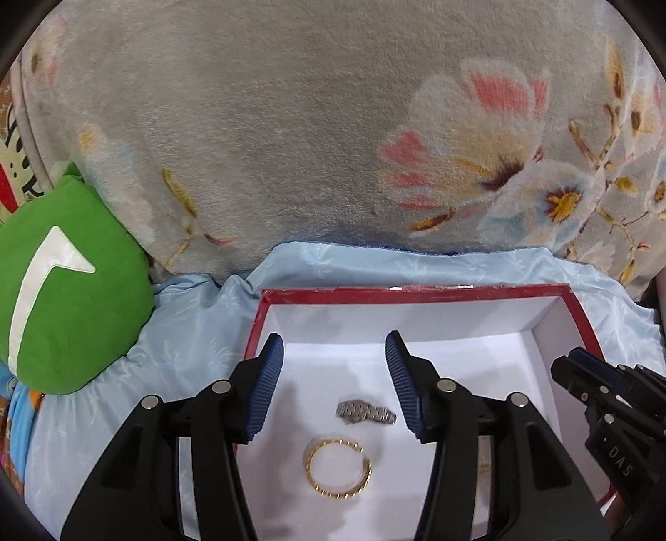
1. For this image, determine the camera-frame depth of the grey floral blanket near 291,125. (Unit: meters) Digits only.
0.198
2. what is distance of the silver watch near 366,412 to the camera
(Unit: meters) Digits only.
0.213
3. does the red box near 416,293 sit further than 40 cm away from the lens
no
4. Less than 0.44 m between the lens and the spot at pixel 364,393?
yes
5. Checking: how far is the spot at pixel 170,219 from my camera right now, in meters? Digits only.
0.270
